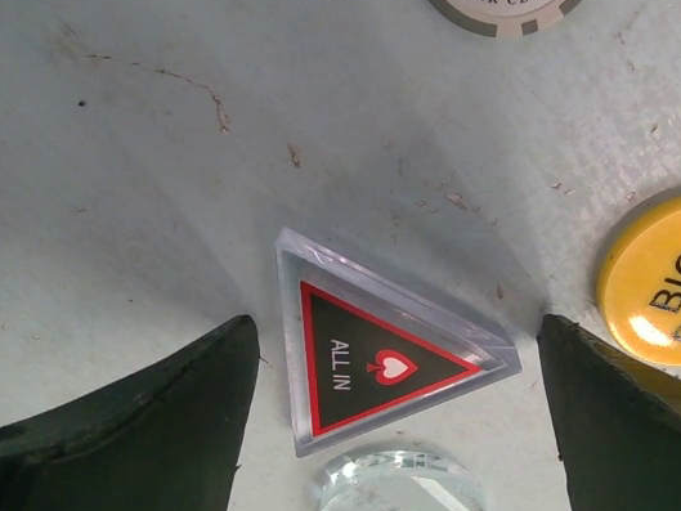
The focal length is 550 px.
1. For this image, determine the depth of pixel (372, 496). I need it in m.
0.180 m
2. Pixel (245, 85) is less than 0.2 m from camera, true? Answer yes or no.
yes
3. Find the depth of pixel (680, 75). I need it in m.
0.112 m
